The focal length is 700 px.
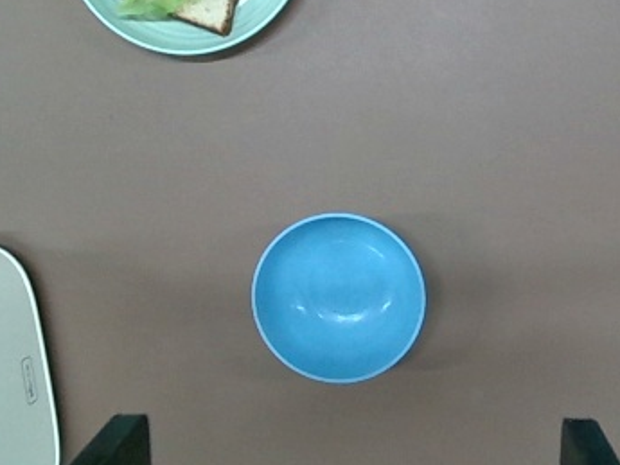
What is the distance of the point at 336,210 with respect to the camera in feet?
1.936

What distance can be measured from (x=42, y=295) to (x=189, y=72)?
233mm

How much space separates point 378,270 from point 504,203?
0.118m

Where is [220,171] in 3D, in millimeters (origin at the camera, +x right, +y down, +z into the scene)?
(-74, -52, 600)

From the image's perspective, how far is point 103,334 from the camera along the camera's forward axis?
2.098ft

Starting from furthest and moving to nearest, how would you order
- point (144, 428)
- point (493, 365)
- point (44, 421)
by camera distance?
point (44, 421), point (493, 365), point (144, 428)

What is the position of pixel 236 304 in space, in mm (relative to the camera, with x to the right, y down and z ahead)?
(-61, 60, 617)

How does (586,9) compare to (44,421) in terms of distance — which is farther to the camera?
(44,421)

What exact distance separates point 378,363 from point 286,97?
22.9 centimetres

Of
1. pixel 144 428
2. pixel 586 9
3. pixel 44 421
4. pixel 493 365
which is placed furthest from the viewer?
pixel 44 421

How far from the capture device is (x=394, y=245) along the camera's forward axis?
1.826ft

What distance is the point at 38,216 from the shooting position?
24.83 inches

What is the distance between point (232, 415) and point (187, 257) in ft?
0.471

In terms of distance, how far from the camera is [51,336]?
0.647 metres

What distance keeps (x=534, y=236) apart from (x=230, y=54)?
295 millimetres

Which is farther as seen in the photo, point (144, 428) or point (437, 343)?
point (437, 343)

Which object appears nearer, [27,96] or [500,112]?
[500,112]

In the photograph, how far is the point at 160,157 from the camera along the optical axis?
60.5 centimetres

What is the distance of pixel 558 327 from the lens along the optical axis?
0.576m

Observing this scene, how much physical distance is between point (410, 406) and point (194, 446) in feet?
0.631

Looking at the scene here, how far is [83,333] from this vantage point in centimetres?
64.2

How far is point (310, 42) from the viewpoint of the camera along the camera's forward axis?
0.570 m

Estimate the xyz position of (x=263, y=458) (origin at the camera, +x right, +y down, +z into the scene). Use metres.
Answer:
(-0.038, 0.196, 0.636)
